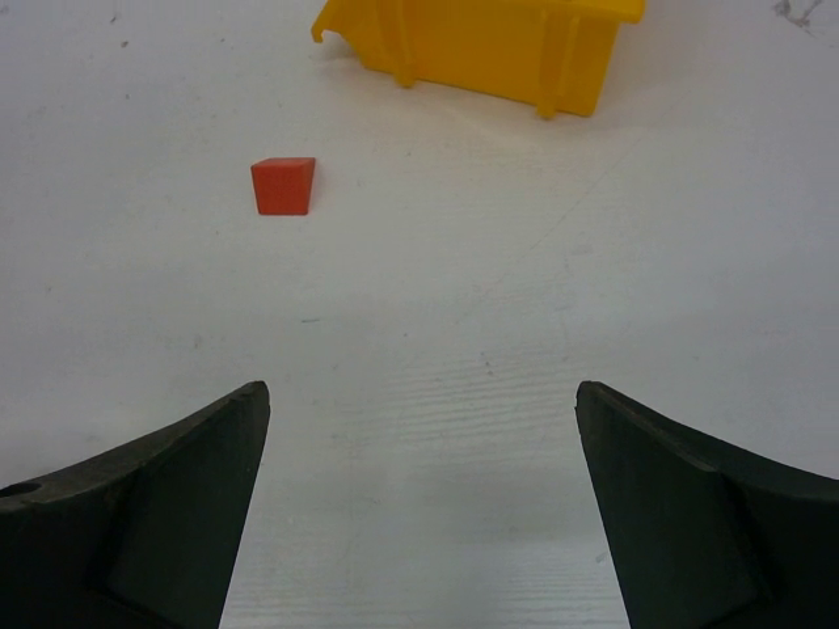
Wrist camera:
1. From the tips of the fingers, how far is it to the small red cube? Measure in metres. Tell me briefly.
I estimate 0.187 metres.
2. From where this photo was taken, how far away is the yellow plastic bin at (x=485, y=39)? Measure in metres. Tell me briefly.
Approximately 0.272 metres.
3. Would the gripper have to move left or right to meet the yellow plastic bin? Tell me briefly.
The yellow plastic bin? right.
